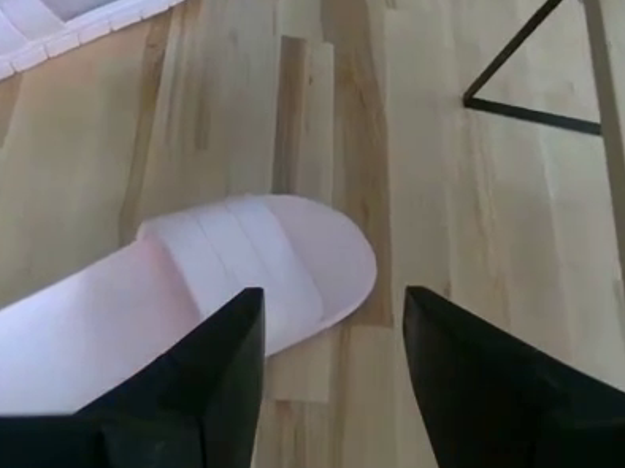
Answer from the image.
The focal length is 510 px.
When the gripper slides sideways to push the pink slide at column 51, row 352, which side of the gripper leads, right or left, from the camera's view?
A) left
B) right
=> A
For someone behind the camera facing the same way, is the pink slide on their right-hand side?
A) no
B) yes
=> A
